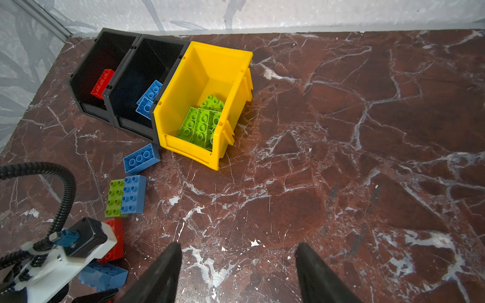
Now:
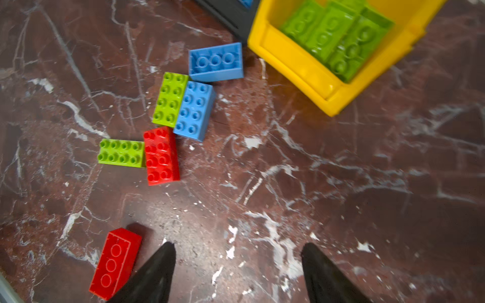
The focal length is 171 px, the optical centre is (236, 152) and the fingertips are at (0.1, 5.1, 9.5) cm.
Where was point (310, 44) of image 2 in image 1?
[195, 131]
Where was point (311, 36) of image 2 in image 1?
[197, 127]
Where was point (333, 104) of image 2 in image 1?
[212, 164]
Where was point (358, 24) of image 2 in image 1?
[212, 116]
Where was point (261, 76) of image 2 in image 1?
[171, 156]
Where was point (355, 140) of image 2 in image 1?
[232, 175]
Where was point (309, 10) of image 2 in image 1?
[193, 113]
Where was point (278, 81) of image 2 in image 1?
[182, 156]
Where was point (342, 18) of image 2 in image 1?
[207, 114]
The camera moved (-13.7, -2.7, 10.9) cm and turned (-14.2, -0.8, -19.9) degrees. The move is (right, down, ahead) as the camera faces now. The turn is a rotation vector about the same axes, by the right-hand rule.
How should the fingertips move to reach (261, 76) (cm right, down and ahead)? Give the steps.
Same point in image 1: (171, 156)
Lens distortion: small
Without the rotation = (171, 156) rotated by (14.2, 0.8, 19.9) degrees = (181, 91)
Disparity in x = 181 - 261 = -80 px
Pixels from centre = 181 - 236 = -55 px
Depth = (focal length * move right - pixels from centre * move ahead) / disparity = (171 * (-13.7) - (-55) * 10.9) / (-80) = (-2342.7 - (-599.5)) / (-80) = -1743.2 / (-80) = 21.8 cm
Right of the camera: about 3.1 cm
Down from the camera: about -9.1 cm
From the fingertips = (right, down, depth) - fingertips = (3.1, -9.1, 21.8) - (0.1, 5.1, 9.5) = (3.0, -14.2, 12.3) cm
Is that point where the fingertips would close? no
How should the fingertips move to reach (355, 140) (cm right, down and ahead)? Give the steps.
Same point in image 1: (232, 175)
Lens distortion: small
Without the rotation = (232, 175) rotated by (14.2, 0.8, 19.9) degrees = (234, 131)
Disparity in x = 234 - 355 = -121 px
Pixels from centre = 234 - 236 = -2 px
Depth = (focal length * move right - pixels from centre * move ahead) / disparity = (171 * (-13.7) - (-2) * 10.9) / (-121) = (-2342.7 - (-21.8)) / (-121) = -2320.9 / (-121) = 19.2 cm
Right of the camera = (x - centre x) * depth / focal length = (355 - 236) * 19.2 / 171 = 13.4 cm
Down from the camera = (y - centre y) * depth / focal length = (140 - 152) * 19.2 / 171 = -1.3 cm
From the fingertips = (right, down, depth) - fingertips = (13.4, -1.3, 19.2) - (0.1, 5.1, 9.5) = (13.3, -6.4, 9.7) cm
Is that point where the fingertips would close? no
